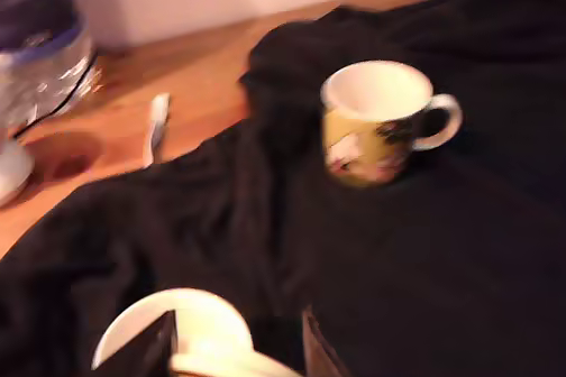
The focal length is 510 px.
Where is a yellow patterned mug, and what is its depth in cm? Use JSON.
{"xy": [377, 125], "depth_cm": 38.9}
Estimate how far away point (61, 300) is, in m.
0.37
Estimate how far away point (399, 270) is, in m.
0.38
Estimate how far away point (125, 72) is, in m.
0.62
